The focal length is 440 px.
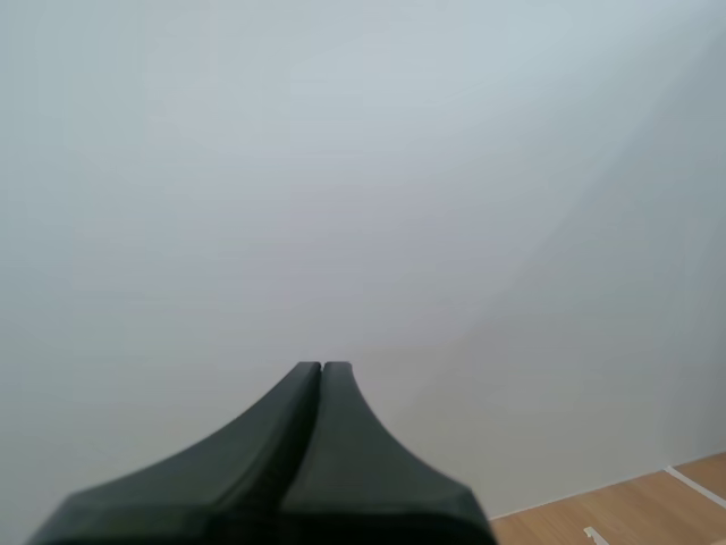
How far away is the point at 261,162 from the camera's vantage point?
0.474 meters

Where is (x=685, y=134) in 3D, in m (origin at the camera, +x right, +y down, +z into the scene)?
(0.407, -0.177, 0.565)

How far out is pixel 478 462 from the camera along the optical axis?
0.560 m

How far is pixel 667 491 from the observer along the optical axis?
1.827 feet

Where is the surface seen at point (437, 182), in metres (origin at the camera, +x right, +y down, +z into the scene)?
(0.077, -0.104, 0.513)

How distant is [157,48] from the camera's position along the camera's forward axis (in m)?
0.442

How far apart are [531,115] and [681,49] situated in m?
0.220

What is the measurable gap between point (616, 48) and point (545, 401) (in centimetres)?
44.7

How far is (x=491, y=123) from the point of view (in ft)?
1.690

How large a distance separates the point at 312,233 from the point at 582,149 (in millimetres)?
347

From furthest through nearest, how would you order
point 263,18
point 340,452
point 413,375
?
point 413,375, point 263,18, point 340,452

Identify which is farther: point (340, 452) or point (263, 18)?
point (263, 18)

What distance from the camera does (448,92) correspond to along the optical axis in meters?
0.502

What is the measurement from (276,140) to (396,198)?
0.481 feet

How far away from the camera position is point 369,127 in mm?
489

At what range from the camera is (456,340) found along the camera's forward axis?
0.542 metres

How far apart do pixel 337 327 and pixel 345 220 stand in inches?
4.89

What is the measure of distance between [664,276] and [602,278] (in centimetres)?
9.1

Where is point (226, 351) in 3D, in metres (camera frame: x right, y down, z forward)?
(-0.164, 0.090, 0.499)

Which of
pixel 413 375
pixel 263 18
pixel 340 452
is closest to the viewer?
pixel 340 452

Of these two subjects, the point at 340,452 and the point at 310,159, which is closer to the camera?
the point at 340,452

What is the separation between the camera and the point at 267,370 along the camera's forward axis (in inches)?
20.03

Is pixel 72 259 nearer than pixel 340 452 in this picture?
No
